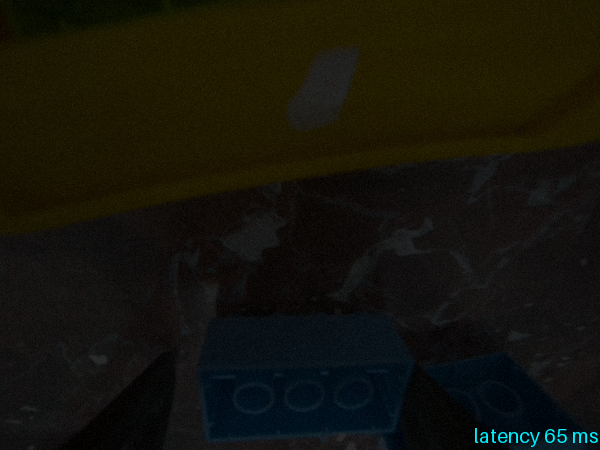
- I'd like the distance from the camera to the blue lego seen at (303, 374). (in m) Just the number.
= 0.078
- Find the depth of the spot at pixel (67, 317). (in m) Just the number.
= 0.084
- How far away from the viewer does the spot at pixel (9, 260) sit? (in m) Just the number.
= 0.075
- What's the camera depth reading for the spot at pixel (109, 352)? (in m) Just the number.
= 0.092
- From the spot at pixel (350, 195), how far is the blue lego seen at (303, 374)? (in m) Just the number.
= 0.054
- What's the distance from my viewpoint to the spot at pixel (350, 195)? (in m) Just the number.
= 0.082
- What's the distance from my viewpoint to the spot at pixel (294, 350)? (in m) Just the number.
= 0.077
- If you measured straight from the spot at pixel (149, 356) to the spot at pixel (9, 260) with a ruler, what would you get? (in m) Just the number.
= 0.055
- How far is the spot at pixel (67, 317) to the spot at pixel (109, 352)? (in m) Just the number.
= 0.020
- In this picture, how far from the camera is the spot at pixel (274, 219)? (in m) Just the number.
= 0.082
